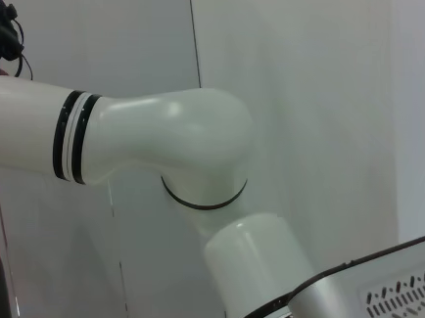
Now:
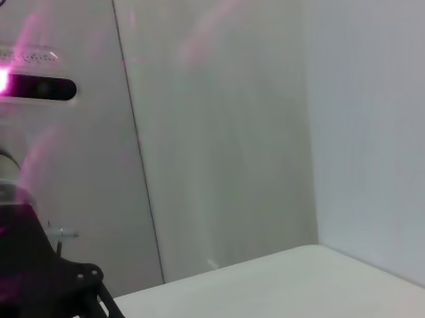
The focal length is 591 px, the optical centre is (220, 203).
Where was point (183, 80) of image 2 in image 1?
[262, 136]
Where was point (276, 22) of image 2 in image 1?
[361, 86]
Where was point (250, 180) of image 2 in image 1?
[325, 238]
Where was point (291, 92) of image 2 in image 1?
[373, 154]
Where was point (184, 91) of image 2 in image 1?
[262, 146]
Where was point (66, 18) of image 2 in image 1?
[152, 73]
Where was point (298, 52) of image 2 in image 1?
[382, 115]
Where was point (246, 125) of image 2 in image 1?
[323, 184]
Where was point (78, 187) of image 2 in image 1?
[152, 233]
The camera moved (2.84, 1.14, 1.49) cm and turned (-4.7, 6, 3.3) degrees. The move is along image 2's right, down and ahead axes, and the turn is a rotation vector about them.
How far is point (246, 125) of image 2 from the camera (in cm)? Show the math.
In image 1: (323, 184)
Lens distortion: small
Corrected for the turn = (323, 184) rotated by (4.7, -6, -3.3) degrees = (258, 132)
Parallax in x = 258 − 246 = 12 px
Pixels from centre = 258 − 220 = 38 px
Depth = (focal length × move right − pixels from centre × move ahead) / parallax = (591 × 2.84 − 38 × 1.49) / 12 = (1678.44 − 56.62) / 12 = 1621.82 / 12 = 135.2 cm
